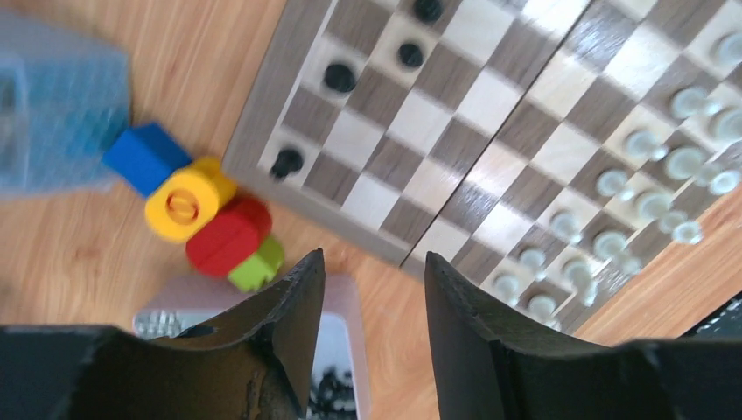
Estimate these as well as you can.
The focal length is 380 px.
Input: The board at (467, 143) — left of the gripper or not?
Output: no
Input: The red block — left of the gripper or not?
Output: yes
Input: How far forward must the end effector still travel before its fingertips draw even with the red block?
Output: Around 2.9 inches forward.
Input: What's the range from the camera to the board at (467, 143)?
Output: Around 9.2 inches.
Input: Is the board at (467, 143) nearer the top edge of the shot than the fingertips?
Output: Yes.
